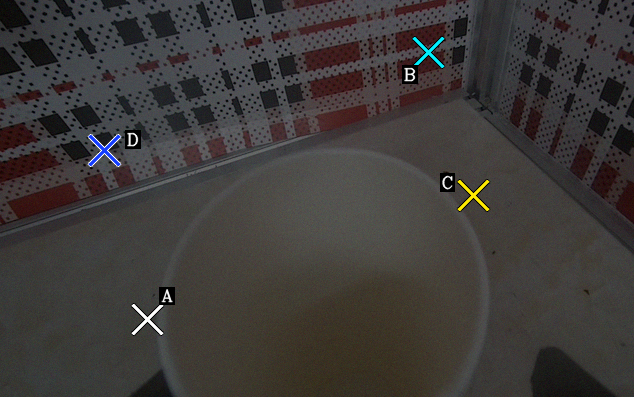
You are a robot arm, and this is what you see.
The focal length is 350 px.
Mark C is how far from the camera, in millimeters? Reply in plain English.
The depth of mark C is 325mm.

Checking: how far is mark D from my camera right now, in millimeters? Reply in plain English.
In this image, the depth of mark D is roughly 443mm.

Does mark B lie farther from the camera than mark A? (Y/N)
Y

